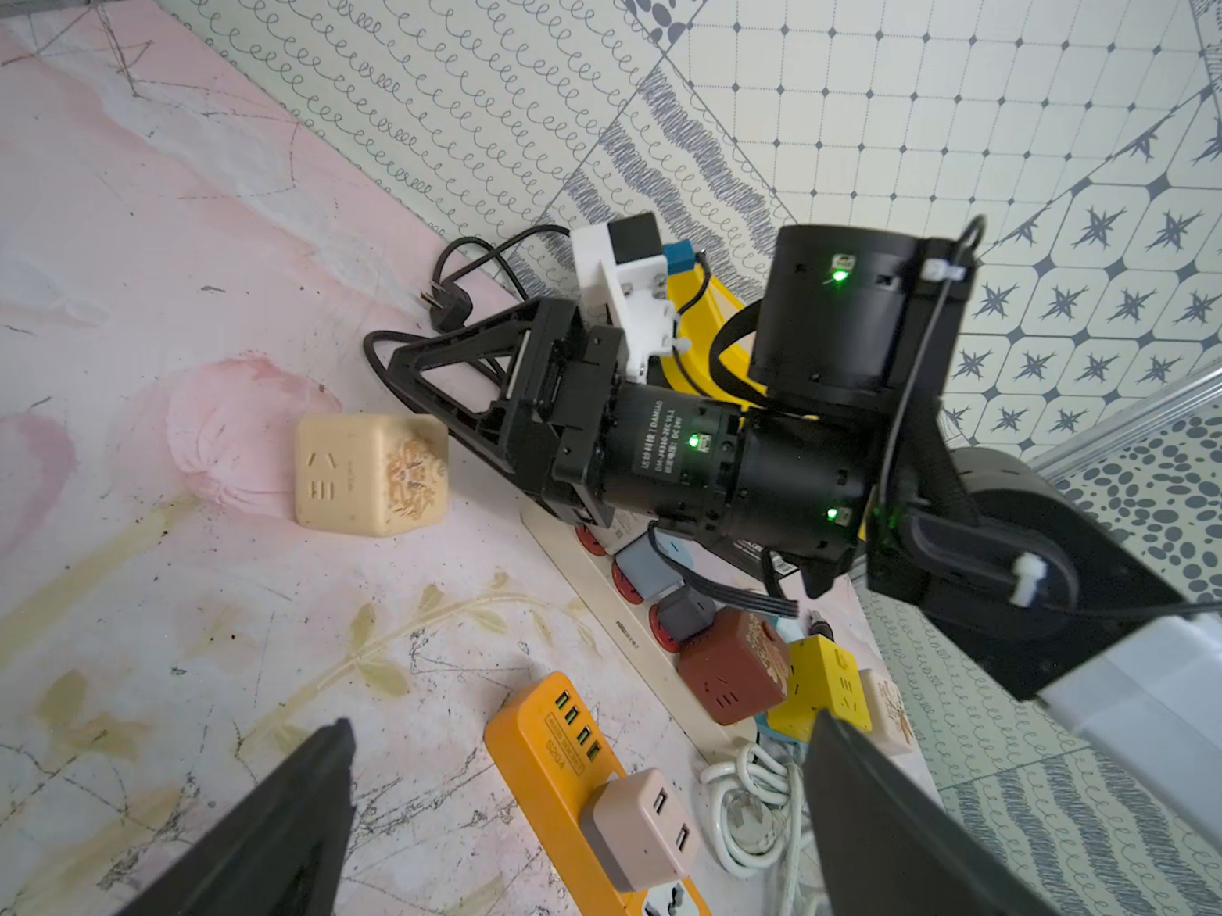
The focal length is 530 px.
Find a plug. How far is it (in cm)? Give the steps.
Position in the image: (637, 825)
Endpoints: (598, 857), (685, 807)
Apparent size = √((685 - 598)² + (857 - 807)²) = 100 px
Actual size ≈ 4.9 cm
Distance from the camera = focal length × actual size / apparent size = 530 × 4.9 / 100 = 26.0 cm
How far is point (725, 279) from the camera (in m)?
0.63
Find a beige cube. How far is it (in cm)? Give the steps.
Position in the image: (371, 460)
Endpoints: (295, 475), (447, 475)
Apparent size = 447 - 295 = 152 px
Actual size ≈ 7.5 cm
Distance from the camera = focal length × actual size / apparent size = 530 × 7.5 / 152 = 26.2 cm
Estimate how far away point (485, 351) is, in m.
0.23
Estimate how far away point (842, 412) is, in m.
0.19
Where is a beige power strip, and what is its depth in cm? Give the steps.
Position in the image: (627, 620)
Endpoints: (523, 507), (736, 747)
Apparent size = √((736 - 523)² + (747 - 507)²) = 321 px
Actual size ≈ 23.4 cm
Distance from the camera = focal length × actual size / apparent size = 530 × 23.4 / 321 = 38.6 cm
